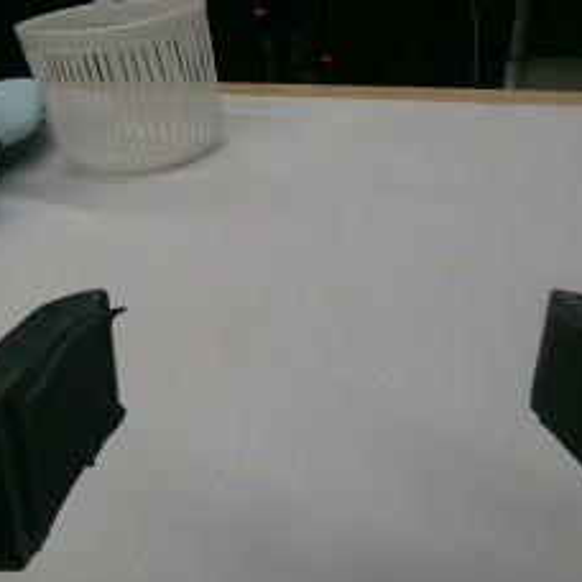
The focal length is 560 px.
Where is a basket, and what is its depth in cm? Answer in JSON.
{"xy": [116, 52], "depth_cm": 32.4}
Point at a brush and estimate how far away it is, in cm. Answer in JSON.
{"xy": [3, 105], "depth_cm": 42.0}
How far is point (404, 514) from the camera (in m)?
0.157
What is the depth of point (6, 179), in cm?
40.4
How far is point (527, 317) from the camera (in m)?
0.216
